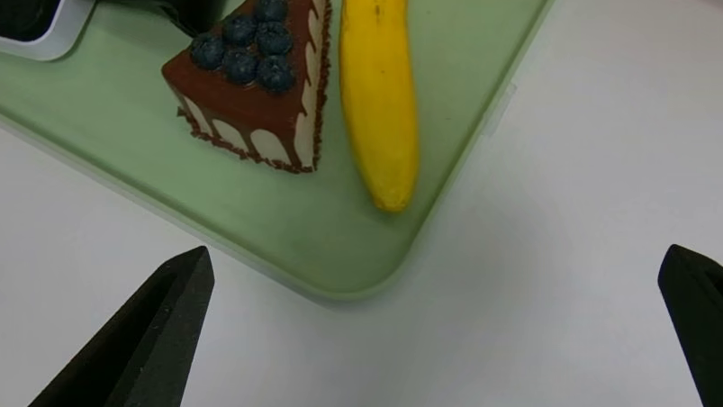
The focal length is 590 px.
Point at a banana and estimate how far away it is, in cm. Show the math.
Pixel: (376, 85)
Opposite edges: (340, 87), (413, 87)
Span in the image = 413 − 340 = 73 px
True span ≈ 3.3 cm
Distance = focal length × true span / span in the image = 590 × 3.3 / 73 = 26.7 cm
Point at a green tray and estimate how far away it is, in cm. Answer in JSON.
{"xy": [301, 224], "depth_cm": 28.6}
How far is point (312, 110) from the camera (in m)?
0.27
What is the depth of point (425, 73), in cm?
29.5
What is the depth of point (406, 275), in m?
0.28
